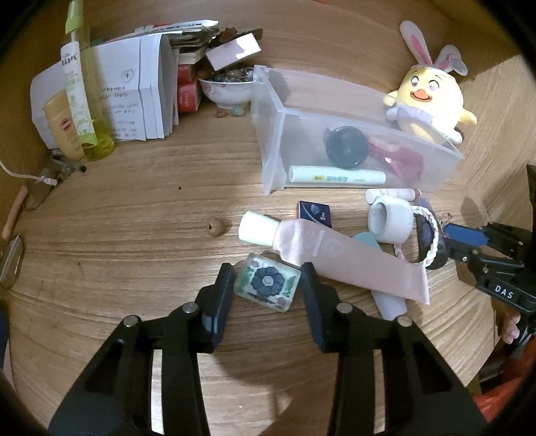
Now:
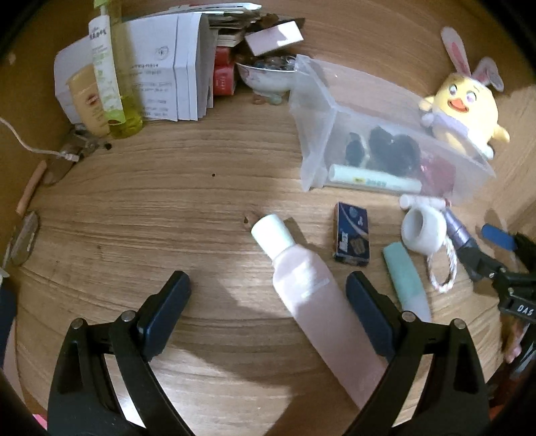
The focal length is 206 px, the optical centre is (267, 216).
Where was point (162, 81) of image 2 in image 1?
[129, 102]
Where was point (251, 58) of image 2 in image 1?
[212, 73]
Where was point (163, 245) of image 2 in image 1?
[137, 257]
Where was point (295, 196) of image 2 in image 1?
[258, 200]
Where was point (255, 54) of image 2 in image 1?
[216, 68]
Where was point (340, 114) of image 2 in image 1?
[288, 117]
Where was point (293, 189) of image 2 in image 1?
[255, 194]
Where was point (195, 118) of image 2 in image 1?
[162, 136]
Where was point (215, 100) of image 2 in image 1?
[180, 117]
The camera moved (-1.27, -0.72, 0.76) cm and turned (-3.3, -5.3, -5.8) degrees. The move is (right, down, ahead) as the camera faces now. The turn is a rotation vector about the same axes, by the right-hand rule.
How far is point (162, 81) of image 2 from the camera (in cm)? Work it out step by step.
Match in image 1: (129, 102)
Lens distortion: too large to triangulate
Depth by eye ≈ 16.6 cm
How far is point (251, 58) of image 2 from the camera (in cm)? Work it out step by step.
Match in image 1: (212, 73)
Lens distortion: too large to triangulate
Depth by eye ≈ 21.6 cm
